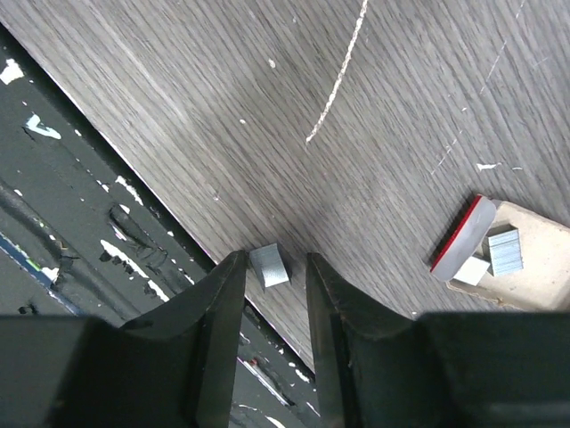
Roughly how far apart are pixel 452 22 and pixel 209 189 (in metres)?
0.107

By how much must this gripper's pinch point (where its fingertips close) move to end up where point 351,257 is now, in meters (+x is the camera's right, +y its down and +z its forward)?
(0.033, -0.001, 0.003)

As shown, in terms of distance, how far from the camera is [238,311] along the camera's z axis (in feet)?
0.377

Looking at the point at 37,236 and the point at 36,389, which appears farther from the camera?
the point at 37,236

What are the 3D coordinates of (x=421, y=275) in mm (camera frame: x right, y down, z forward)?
(63, 26, 155)

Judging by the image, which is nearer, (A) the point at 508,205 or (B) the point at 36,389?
(B) the point at 36,389

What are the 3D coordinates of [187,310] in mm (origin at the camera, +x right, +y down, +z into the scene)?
(-22, 22, 84)

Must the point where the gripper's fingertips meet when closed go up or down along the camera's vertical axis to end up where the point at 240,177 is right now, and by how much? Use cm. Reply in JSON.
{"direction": "up", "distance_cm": 3.4}

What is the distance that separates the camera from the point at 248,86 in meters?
0.128

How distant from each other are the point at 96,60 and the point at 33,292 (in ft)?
0.340

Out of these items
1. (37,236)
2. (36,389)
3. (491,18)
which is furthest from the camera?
(37,236)

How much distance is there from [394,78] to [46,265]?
161mm

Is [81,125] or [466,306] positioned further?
[466,306]

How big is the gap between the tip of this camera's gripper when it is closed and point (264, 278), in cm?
1.1

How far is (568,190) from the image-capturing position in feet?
0.467

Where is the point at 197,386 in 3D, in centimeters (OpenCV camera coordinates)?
(-1.4, 2.9, 6.0)

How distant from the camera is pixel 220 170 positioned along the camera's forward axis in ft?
0.454

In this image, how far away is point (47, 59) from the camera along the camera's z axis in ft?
0.407

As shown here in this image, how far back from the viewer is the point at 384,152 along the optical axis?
13.7 cm

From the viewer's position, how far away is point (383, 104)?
0.130m

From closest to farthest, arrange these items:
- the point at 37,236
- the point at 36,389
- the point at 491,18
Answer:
the point at 36,389 → the point at 491,18 → the point at 37,236

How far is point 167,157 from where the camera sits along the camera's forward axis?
137 mm

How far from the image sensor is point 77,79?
0.127m

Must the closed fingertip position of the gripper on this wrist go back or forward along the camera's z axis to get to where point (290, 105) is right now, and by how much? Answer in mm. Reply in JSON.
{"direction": "back", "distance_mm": 19}

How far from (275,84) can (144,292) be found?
10.5cm
